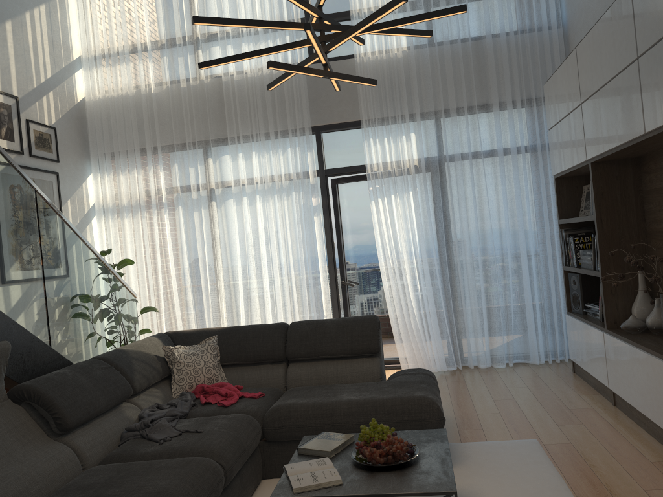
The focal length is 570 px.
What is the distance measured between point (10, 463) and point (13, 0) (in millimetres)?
4298

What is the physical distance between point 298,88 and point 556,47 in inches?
95.2

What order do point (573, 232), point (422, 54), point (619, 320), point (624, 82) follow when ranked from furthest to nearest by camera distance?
point (422, 54) → point (573, 232) → point (619, 320) → point (624, 82)

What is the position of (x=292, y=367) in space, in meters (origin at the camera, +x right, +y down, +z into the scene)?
(-0.27, 0.81, 3.89)

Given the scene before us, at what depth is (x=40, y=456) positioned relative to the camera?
247 cm

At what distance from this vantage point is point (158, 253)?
5.75 m

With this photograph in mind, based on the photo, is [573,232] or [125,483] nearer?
[125,483]

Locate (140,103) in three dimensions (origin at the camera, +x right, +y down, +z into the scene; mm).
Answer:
(-1966, -1487, 5901)

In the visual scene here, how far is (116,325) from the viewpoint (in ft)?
13.1

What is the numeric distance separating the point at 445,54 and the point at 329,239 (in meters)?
2.07

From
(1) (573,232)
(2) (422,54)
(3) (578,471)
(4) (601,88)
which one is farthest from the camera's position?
(2) (422,54)

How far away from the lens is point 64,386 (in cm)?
283

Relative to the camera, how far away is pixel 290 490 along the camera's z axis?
7.28 ft

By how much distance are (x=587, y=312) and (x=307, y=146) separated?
2893mm

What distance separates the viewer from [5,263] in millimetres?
2959

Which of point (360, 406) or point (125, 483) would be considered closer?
point (125, 483)

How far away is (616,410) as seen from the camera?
3.83 metres

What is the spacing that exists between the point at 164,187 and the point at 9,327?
3018mm

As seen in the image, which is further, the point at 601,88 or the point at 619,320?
the point at 619,320

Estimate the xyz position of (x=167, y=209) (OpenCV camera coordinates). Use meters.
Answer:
(-1.64, -0.38, 5.73)

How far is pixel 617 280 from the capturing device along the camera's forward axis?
3.90m

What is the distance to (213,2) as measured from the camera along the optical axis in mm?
5823

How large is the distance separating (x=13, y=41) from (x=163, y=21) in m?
1.39
